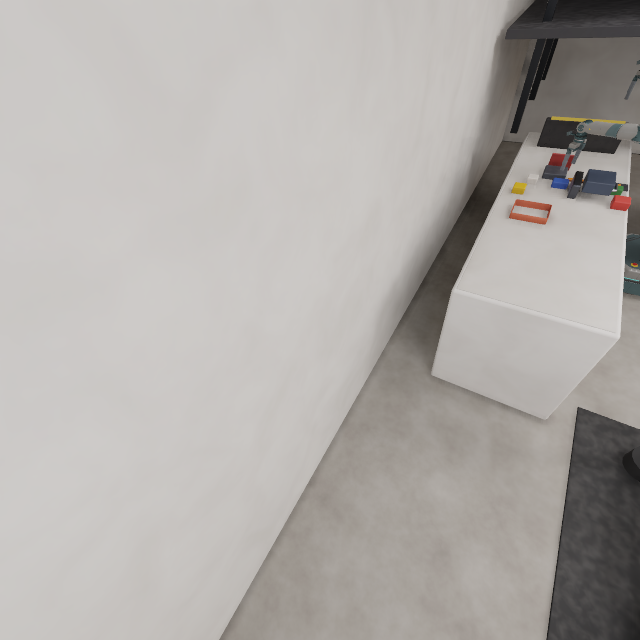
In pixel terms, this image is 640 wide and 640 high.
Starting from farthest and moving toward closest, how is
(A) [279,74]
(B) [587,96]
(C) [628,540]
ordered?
(B) [587,96]
(C) [628,540]
(A) [279,74]

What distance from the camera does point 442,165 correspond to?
244.2 cm

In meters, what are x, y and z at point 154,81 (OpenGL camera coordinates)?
(-0.283, 0.408, -0.573)

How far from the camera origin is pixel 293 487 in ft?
6.307

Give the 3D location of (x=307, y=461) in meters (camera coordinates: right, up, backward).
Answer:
(-0.074, -0.839, -1.988)

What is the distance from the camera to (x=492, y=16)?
7.501 ft

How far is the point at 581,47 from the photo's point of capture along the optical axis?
3.944m

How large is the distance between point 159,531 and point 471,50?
2.962 meters

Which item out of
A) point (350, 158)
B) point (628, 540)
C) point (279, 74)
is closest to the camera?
point (279, 74)

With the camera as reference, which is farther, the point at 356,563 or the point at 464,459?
the point at 464,459

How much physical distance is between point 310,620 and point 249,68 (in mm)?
2298

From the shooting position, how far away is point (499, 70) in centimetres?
310.2

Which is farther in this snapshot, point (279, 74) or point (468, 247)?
point (468, 247)

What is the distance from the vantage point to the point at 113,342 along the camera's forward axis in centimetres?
66.6

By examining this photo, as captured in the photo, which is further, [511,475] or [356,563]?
[511,475]

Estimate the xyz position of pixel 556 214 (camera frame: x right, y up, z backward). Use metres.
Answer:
(1.562, 0.697, -2.213)

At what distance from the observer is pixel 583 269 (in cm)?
186.2

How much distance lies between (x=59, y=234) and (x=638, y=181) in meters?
5.547

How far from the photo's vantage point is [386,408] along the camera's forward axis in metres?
2.413

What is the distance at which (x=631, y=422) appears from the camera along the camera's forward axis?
216.4 centimetres

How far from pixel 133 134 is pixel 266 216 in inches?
15.98

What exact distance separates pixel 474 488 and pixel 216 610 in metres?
1.519

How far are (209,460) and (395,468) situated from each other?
1.429 m
